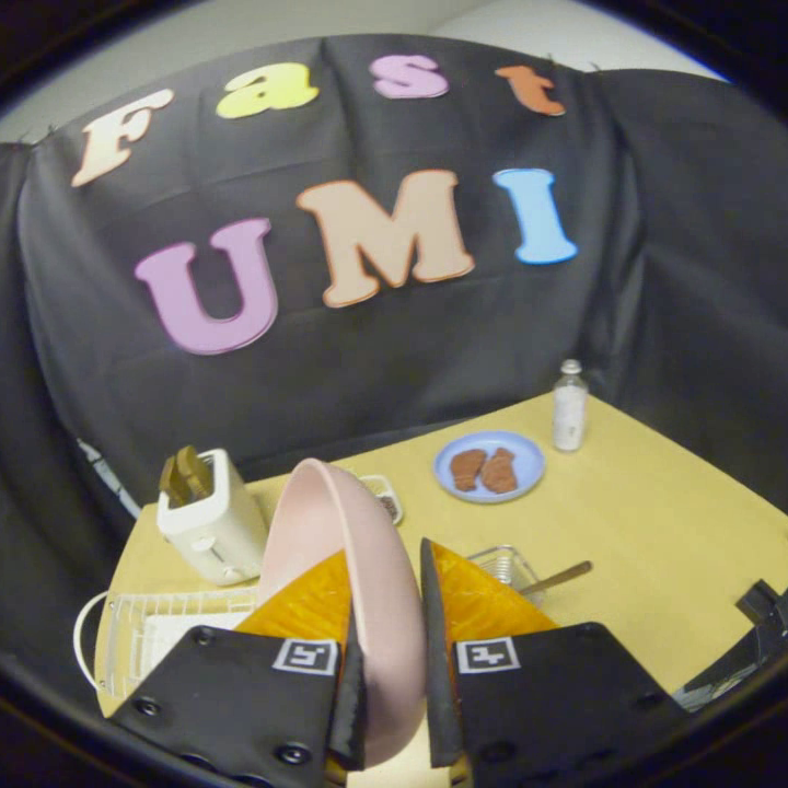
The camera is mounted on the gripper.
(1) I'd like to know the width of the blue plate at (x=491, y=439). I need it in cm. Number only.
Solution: 21.1
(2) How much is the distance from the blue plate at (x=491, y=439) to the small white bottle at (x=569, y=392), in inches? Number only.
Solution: 8.0
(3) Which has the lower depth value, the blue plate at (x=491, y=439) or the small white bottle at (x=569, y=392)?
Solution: small white bottle
